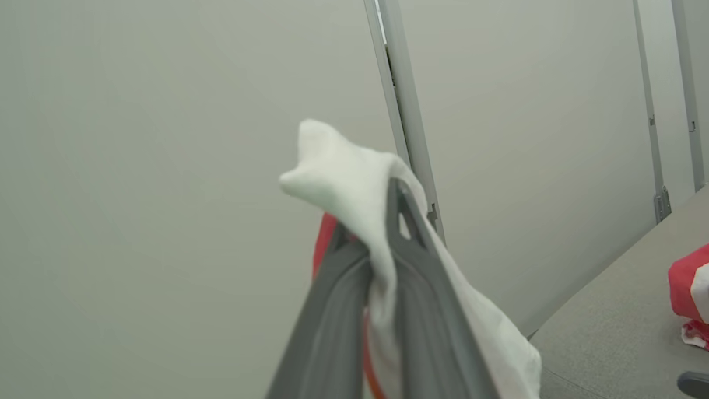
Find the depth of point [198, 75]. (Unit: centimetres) 55.1 cm
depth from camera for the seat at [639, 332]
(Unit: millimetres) 476 mm
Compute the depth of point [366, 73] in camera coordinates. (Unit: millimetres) 687 mm
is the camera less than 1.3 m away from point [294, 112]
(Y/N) Y
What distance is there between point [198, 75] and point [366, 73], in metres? 0.287 m
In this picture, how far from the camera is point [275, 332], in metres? 0.642 m
